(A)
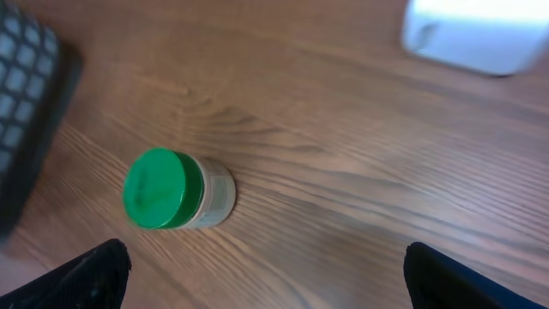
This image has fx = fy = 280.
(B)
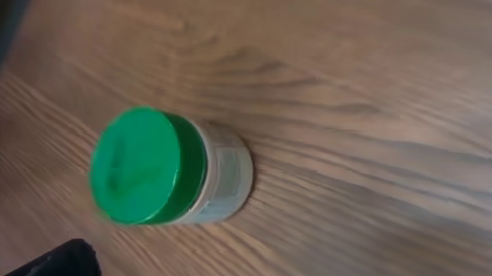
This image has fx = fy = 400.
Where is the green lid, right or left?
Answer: left
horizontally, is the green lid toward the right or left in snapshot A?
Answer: left
